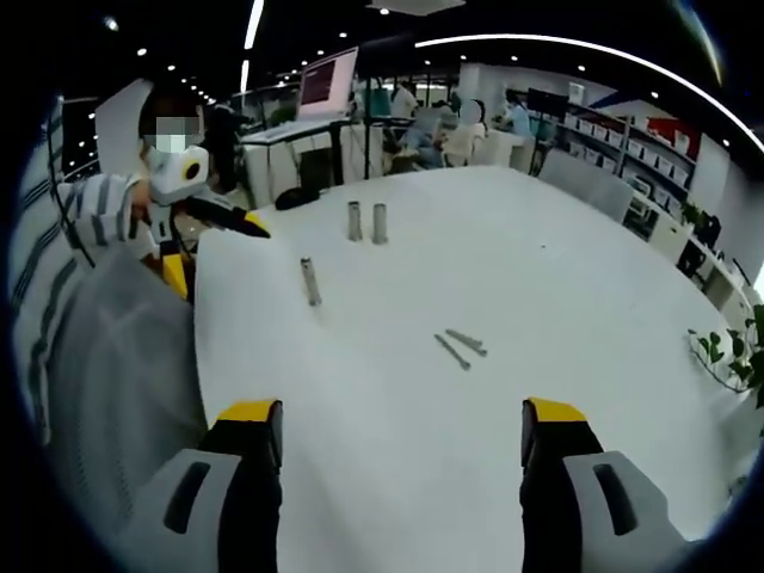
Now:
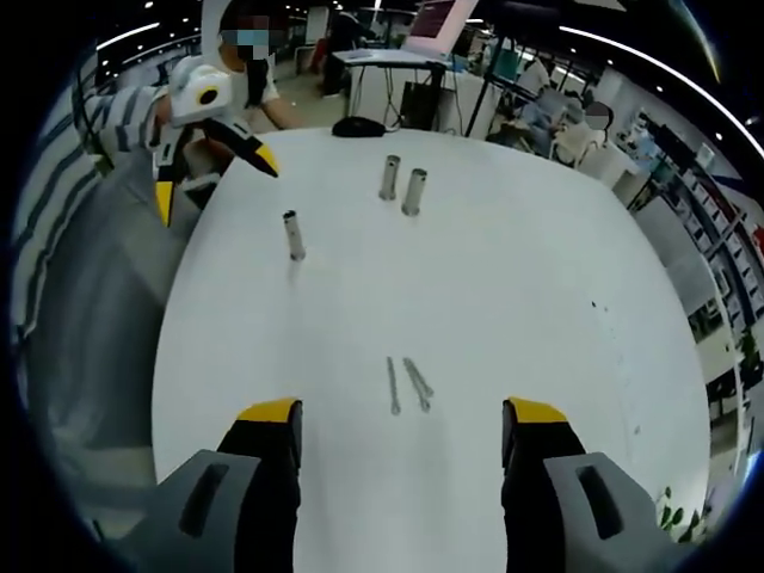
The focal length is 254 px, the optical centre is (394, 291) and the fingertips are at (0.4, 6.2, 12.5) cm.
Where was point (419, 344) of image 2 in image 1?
[452, 318]
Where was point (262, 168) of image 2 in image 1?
[253, 234]
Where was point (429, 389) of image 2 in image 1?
[478, 342]
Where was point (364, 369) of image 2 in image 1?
[425, 351]
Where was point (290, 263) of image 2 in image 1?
[311, 308]
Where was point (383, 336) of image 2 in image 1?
[421, 324]
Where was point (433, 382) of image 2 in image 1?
[477, 337]
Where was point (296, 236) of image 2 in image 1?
[314, 281]
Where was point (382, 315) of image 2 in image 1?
[411, 312]
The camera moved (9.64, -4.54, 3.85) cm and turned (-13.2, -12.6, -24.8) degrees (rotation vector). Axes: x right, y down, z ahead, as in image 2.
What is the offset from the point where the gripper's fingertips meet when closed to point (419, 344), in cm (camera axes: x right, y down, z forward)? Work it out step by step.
Match in image 1: (452, 318)
Lens distortion: small
Without the rotation = (452, 318) rotated by (13.2, 12.6, 24.8) degrees = (507, 297)
Shift in x = 507 - 419 = 88 px
Pixels from centre = 507 - 394 = 113 px
Depth = (focal length * move right - pixels from centre * move ahead) / shift = (254 * 9.64 - 113 * 3.85) / 88 = (2448.56 - 435.05) / 88 = 2013.51 / 88 = 22.9 cm
Right of the camera = (x - centre x) * depth / focal length = (419 - 394) * 22.9 / 254 = 2.3 cm
Down from the camera = (y - centre y) * depth / focal length = (344 - 291) * 22.9 / 254 = 4.8 cm
Offset = (right, down, depth) - fingertips = (2.3, 4.8, 22.9) - (0.4, 6.2, 12.5) = (1.9, -1.4, 10.4) cm
Would closing now pinch that exact spot? no
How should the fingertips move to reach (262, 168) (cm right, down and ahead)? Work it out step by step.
Match in image 1: (253, 234)
Lens distortion: too large to triangulate
Estimated depth ~ 22.9 cm
Right of the camera ~ -14.7 cm
Down from the camera ~ -13.6 cm
Offset = (right, down, depth) - fingertips = (-14.7, -13.6, 22.9) - (0.4, 6.2, 12.5) = (-15.1, -19.8, 10.4) cm
Would closing now pinch that exact spot? no
